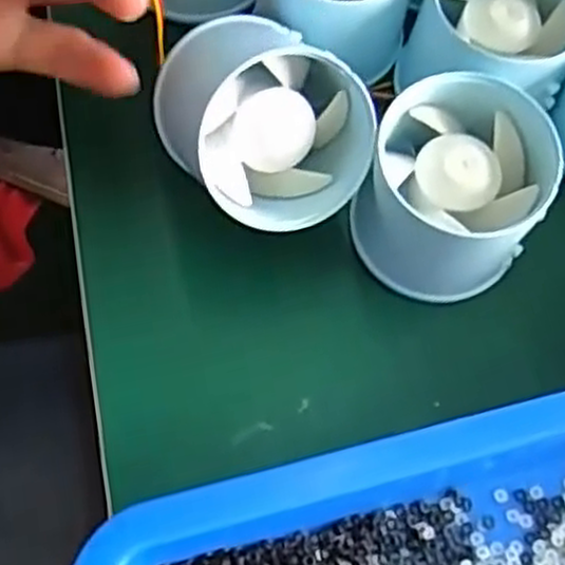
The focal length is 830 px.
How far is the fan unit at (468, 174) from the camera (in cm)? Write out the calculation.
Edges: (452, 72), (452, 304)
Actual size ≈ 7.0 cm
Size in pixels = 304 - 72 = 232 px
Depth = focal length × actual size / size in pixels = 830 × 7.0 / 232 = 25.0 cm
